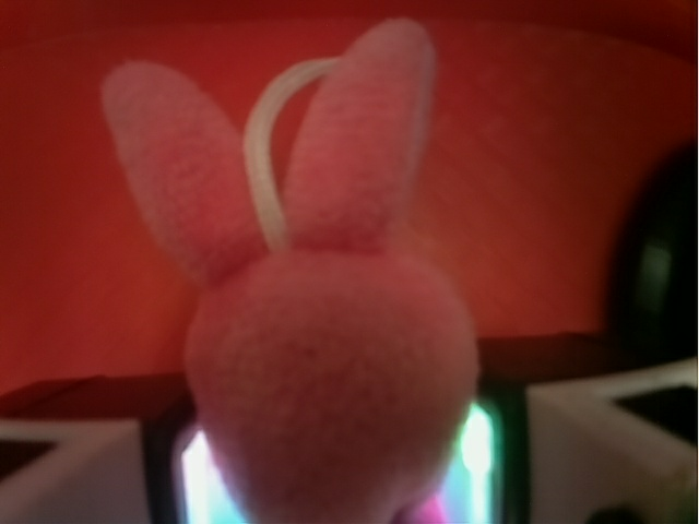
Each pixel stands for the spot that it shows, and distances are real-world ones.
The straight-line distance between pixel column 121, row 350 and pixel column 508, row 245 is 8.9 cm.
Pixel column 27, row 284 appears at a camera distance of 7.6 cm.
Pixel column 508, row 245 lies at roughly 8.0 cm from the camera.
